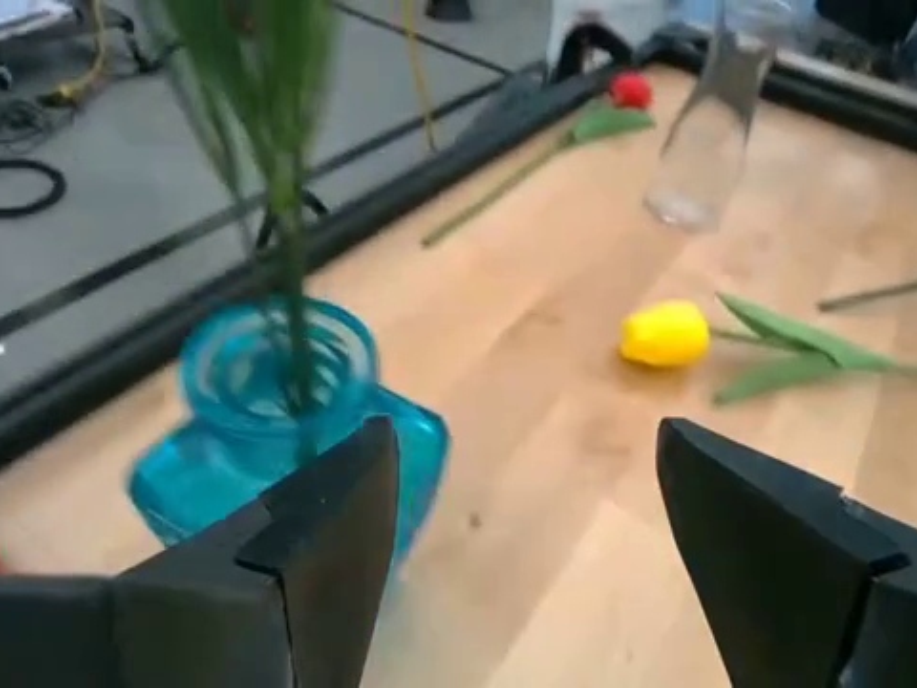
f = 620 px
Q: With x increasing rightward, is the step dx from the image centre to the leaf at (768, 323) positive?
A: yes
Q: If only the left half of the picture were kept, would the leaf be cropped out?
A: yes
Q: In the camera view, is neither 'the gripper is left of the vase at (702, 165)' nor 'the vase is right of the gripper' false?
A: yes
Q: If I rotate the picture 90 degrees clockwise, is the gripper above or below the vase?
A: above
